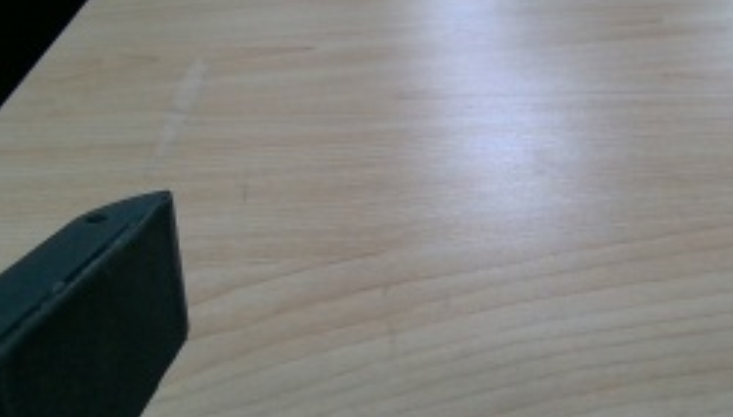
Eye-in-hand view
[INFO] depth offset the surface at (611, 63) relative to the surface at (362, 383): 0.119 m
[INFO] distance from the surface at (13, 245) to the surface at (611, 63): 0.240 m
[INFO] far object the surface at (599, 183) vs the surface at (297, 10): the surface at (297, 10)
[INFO] the surface at (127, 145) distance to camera: 0.247 m
[INFO] larger camera distance the surface at (13, 245) or the surface at (485, 95): the surface at (485, 95)
